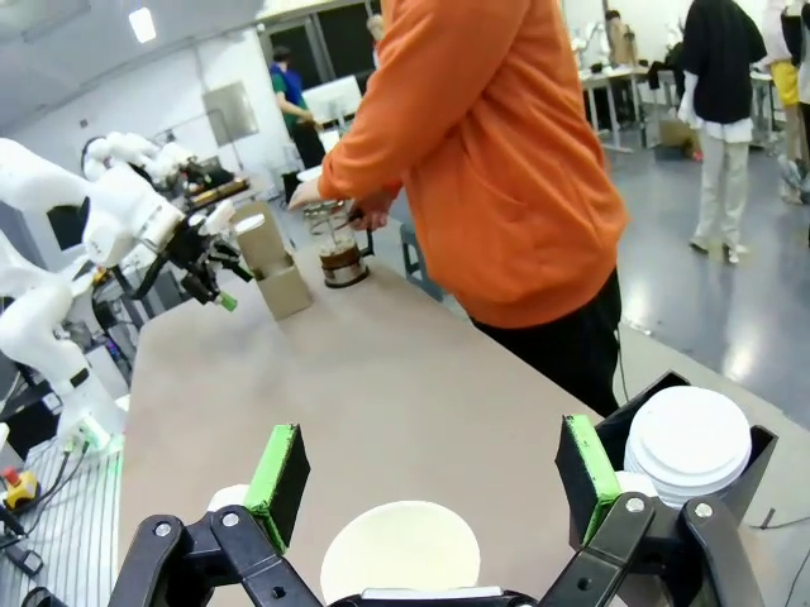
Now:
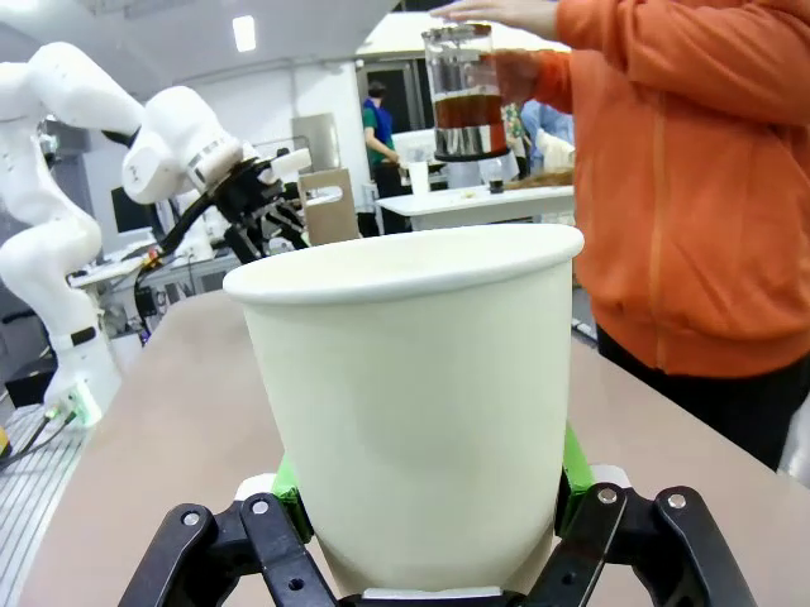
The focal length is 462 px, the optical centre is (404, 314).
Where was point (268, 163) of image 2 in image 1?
[203, 222]
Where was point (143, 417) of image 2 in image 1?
[157, 437]
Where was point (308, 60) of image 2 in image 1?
[209, 34]
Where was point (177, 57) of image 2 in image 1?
[82, 62]
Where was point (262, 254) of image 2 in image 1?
[213, 293]
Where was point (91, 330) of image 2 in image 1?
[85, 371]
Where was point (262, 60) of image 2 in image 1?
[164, 44]
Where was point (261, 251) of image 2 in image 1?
[211, 289]
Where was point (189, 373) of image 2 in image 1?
[179, 393]
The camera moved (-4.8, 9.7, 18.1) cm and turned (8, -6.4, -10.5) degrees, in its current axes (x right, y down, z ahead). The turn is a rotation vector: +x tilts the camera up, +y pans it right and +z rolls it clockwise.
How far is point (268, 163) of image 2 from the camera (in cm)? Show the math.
Match in image 1: (203, 222)
Lens distortion: too large to triangulate
Depth ≈ 57.2 cm
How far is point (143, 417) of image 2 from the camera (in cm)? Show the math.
Match in image 1: (157, 437)
Lens distortion: too large to triangulate
Depth ≈ 49.0 cm
